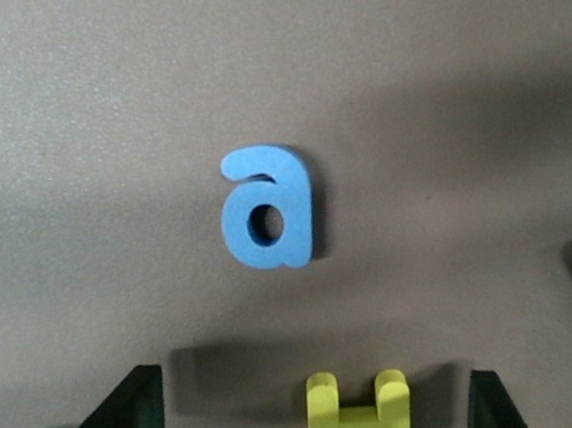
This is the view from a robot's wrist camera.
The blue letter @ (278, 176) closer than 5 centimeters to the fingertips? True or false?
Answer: false
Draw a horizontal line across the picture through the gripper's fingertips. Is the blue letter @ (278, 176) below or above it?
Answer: above
